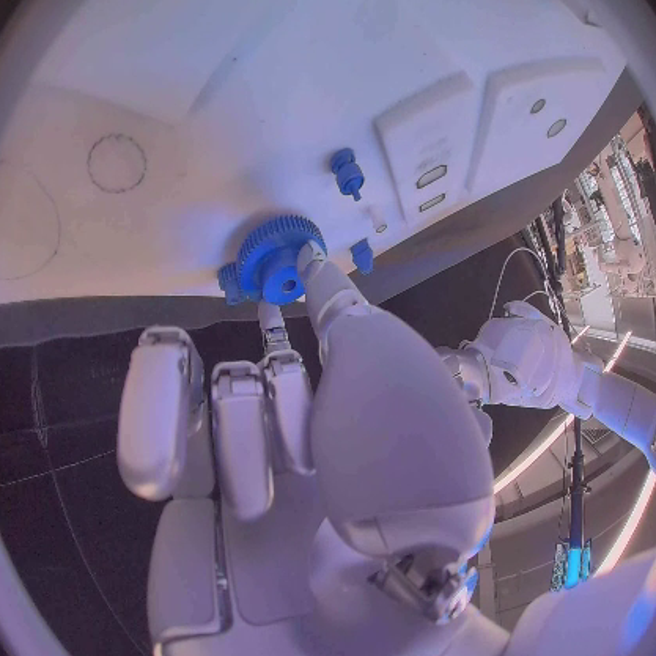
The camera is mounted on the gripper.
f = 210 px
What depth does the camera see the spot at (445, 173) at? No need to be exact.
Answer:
Approx. 0.13 metres
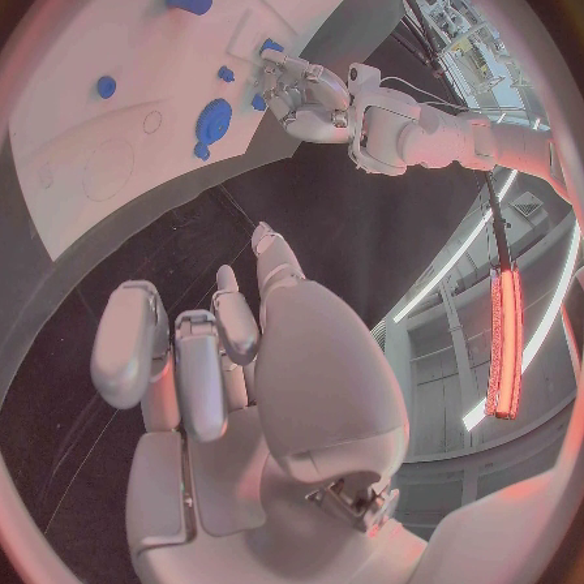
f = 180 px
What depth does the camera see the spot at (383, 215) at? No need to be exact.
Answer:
Approx. 0.97 metres
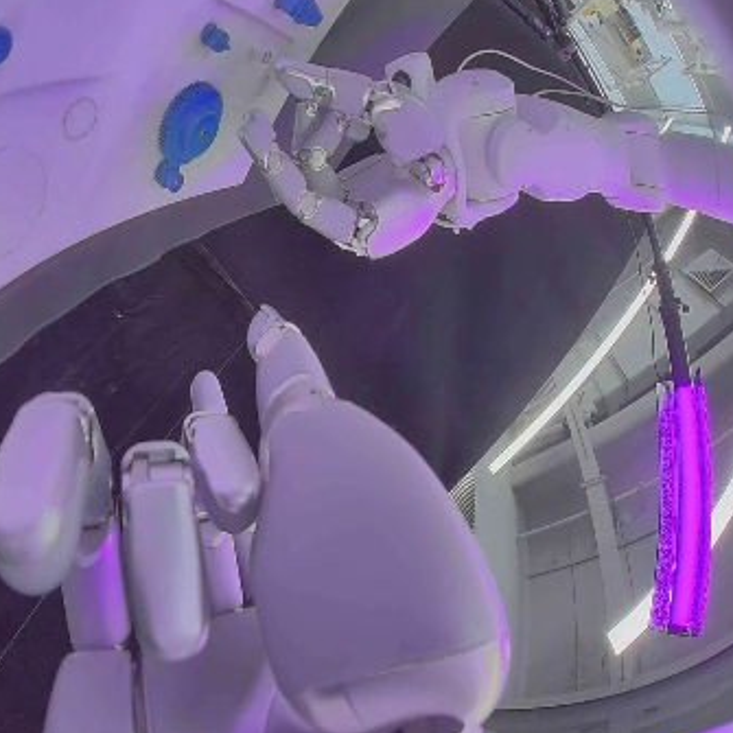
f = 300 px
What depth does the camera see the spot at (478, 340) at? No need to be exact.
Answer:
Approx. 1.14 metres
